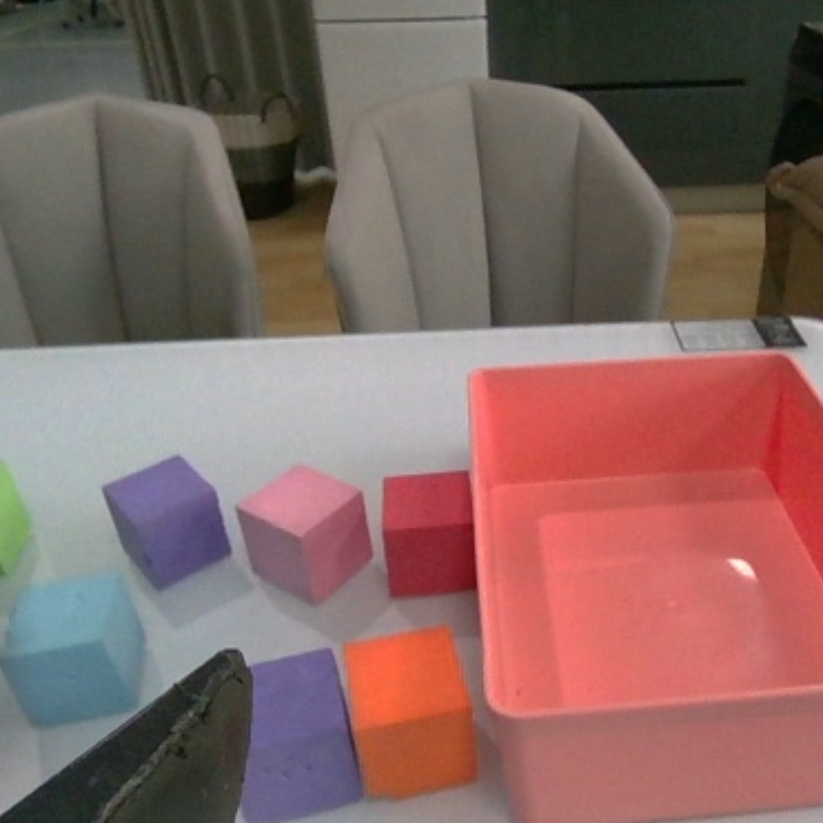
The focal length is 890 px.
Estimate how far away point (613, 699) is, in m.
0.517
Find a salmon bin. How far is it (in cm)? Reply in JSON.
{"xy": [724, 631], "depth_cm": 56.4}
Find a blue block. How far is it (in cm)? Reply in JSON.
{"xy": [72, 659], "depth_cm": 47.9}
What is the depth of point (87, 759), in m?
0.078
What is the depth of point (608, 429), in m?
0.671
